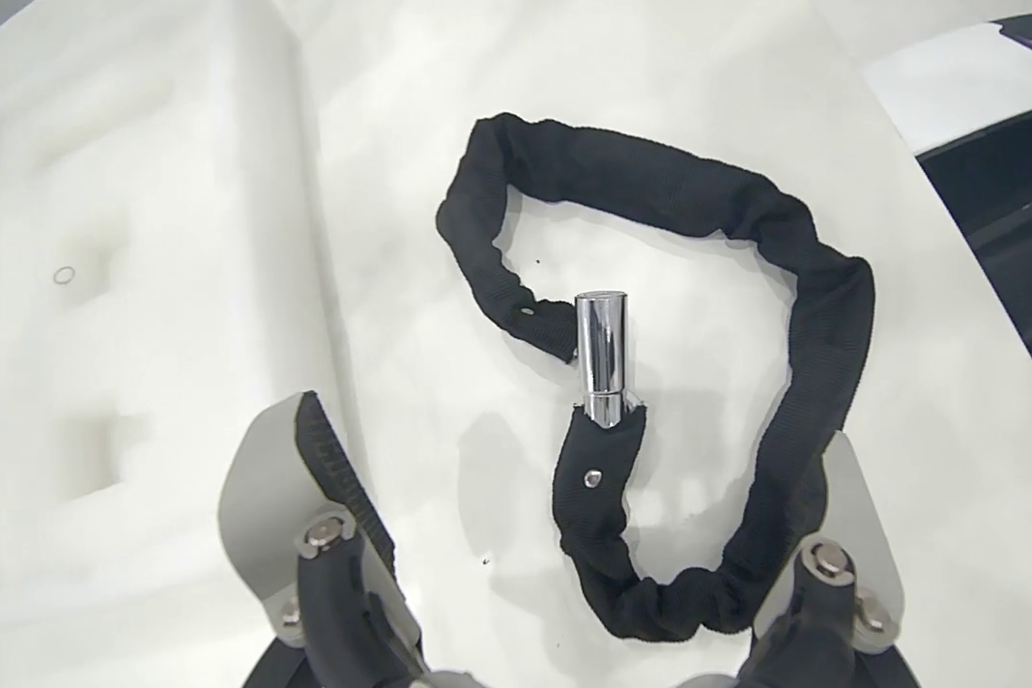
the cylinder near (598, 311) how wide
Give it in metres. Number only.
0.017
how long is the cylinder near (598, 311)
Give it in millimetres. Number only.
47
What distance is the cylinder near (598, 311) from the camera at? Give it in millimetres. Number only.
157
